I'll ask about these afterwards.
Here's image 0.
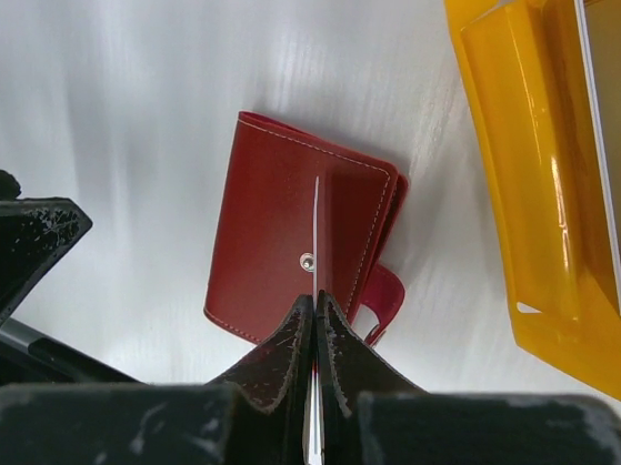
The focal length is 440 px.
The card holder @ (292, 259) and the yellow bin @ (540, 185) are 106 millimetres apart.
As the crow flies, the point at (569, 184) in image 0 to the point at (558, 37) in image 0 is 38 millimetres.
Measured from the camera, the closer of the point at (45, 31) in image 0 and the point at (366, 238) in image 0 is the point at (366, 238) in image 0.
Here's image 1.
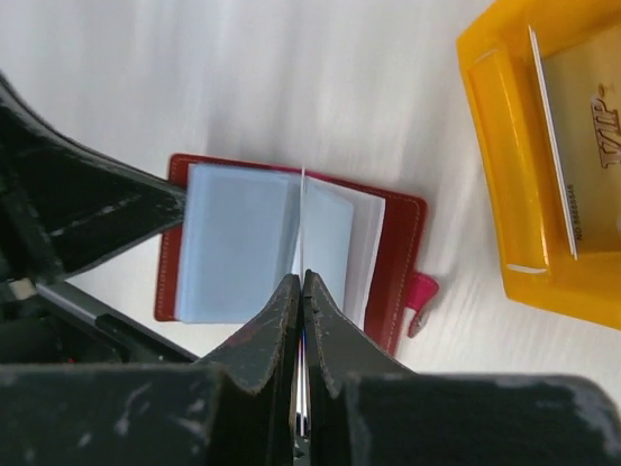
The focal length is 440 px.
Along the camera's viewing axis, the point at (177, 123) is 315 millimetres out.
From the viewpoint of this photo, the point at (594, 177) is 178 millimetres away.
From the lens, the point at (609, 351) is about 204 millimetres away.
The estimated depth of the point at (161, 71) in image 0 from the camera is 214 millimetres.
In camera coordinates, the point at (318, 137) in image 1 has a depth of 263 millimetres.
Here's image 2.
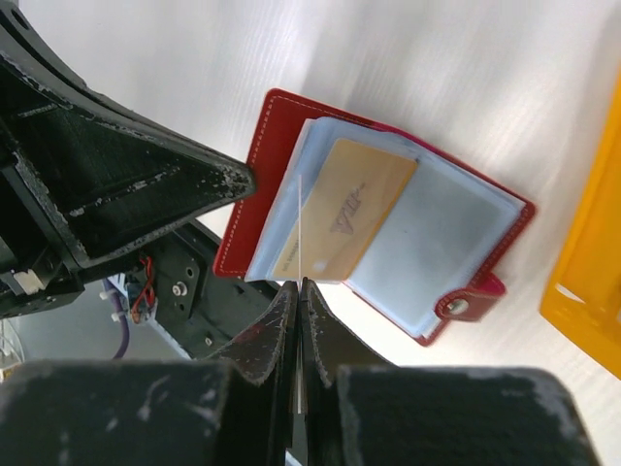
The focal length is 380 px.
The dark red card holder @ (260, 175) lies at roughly 180 millimetres from the camera.
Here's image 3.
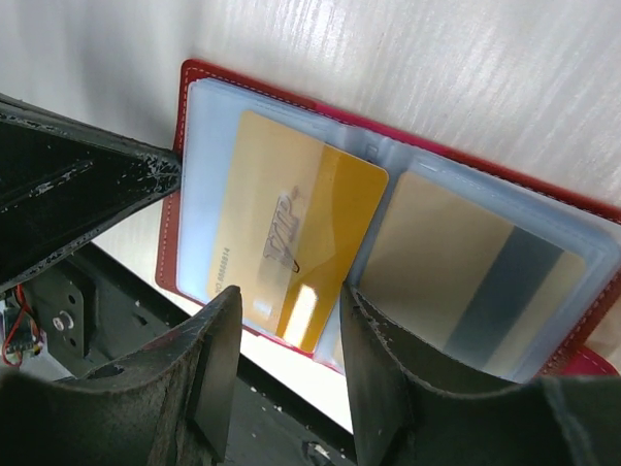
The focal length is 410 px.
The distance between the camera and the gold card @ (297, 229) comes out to 148 millimetres.
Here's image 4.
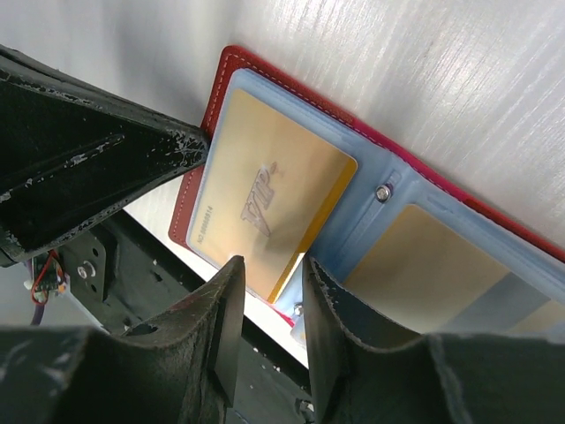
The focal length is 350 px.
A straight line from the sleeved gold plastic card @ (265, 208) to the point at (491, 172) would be 82 millimetres long.
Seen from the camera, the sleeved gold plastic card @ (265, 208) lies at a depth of 145 millimetres.
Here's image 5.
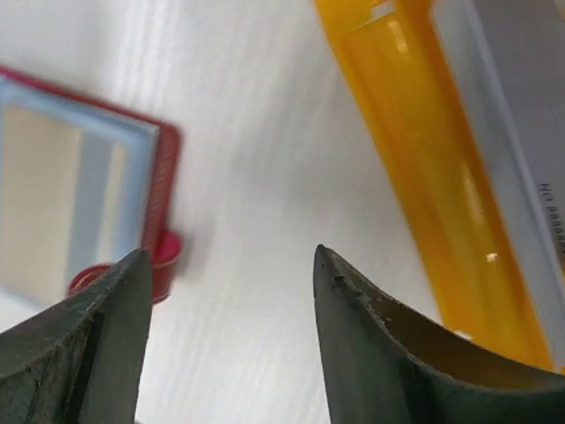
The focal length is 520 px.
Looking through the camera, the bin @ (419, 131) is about 126 millimetres away.
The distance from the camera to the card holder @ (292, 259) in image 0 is 193 millimetres.
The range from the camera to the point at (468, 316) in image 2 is 197 millimetres.
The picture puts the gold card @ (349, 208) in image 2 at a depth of 199 millimetres.
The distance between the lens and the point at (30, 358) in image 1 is 377 millimetres.
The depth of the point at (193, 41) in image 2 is 283 millimetres.
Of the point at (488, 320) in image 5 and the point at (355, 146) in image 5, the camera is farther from the point at (355, 146) in image 5.
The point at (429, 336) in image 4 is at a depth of 35 millimetres.
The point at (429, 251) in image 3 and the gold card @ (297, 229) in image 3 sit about 47 millimetres from each other.
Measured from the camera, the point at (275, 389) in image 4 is 201 millimetres away.
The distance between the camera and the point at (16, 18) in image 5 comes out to 186 millimetres.
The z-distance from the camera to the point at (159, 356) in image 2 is 400 millimetres.
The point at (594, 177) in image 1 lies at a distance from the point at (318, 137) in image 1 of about 145 millimetres.
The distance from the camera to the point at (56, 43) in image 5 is 186 millimetres.
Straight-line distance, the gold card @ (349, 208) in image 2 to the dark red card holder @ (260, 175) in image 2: 50 millimetres.
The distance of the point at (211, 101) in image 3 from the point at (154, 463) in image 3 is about 119 millimetres.
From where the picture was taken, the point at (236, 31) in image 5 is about 167 millimetres away.
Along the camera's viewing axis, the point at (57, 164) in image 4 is 121 millimetres out.
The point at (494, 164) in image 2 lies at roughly 190 millimetres from the camera.
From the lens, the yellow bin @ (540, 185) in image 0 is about 120 millimetres away.
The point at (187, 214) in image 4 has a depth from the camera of 180 millimetres.
